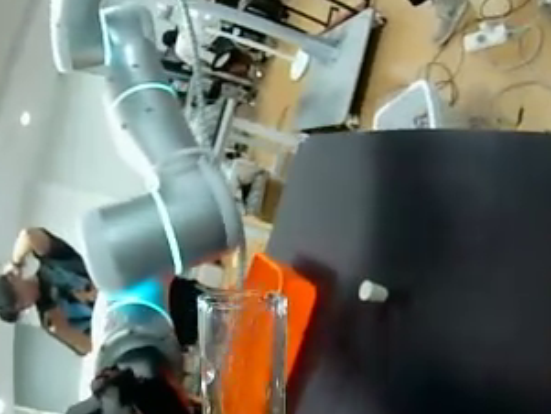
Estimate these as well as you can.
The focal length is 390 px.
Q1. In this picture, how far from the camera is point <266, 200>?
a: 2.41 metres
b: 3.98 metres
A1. a: 2.41 metres

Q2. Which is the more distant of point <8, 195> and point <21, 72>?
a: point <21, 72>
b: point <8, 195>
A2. b: point <8, 195>

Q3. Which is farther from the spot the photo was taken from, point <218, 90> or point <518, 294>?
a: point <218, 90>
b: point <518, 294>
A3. a: point <218, 90>

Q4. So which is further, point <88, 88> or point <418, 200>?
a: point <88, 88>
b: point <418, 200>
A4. a: point <88, 88>

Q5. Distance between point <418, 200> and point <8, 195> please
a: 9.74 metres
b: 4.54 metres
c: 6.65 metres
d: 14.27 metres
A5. b: 4.54 metres

